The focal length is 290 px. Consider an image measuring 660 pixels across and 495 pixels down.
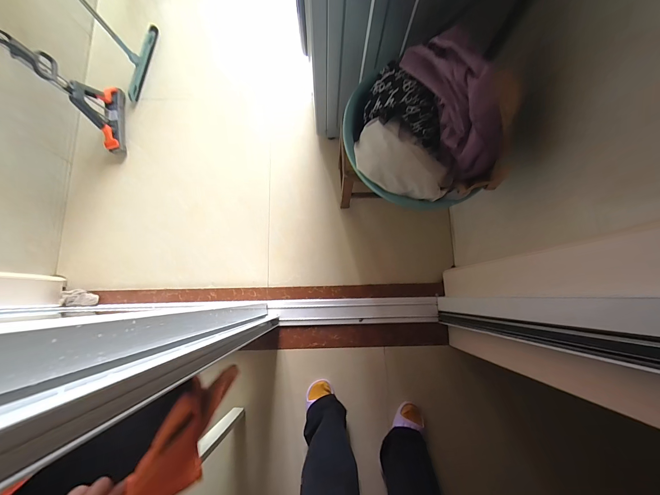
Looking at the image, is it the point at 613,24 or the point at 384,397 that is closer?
the point at 613,24

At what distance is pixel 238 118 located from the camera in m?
1.280

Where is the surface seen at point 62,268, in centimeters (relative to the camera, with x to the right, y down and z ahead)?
(-102.5, 8.0, 109.4)

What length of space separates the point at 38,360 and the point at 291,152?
3.614ft

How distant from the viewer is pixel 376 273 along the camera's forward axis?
1113mm

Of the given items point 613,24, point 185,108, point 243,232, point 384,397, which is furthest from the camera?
point 185,108

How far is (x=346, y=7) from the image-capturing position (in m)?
0.664

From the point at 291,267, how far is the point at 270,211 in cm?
24.0

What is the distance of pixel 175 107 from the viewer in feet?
4.160

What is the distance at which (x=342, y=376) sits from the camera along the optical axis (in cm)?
101.6

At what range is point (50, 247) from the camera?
1.093 meters

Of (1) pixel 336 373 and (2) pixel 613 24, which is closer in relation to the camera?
(2) pixel 613 24

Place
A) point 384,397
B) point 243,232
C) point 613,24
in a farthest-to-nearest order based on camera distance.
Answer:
point 243,232 > point 384,397 > point 613,24

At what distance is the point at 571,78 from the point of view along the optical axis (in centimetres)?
58.1

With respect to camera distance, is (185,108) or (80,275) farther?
(185,108)

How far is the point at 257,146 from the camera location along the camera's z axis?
48.27 inches

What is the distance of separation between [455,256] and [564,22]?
728mm

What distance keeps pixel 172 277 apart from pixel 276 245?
1.323 feet

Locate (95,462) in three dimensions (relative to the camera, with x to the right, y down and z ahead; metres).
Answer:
(-0.540, 0.495, 0.657)

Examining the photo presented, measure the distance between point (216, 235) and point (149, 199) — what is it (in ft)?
0.995

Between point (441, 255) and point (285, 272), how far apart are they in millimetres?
628

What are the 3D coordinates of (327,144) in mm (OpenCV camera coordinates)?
(-12, -419, 1166)

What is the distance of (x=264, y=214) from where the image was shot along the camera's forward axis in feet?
3.716
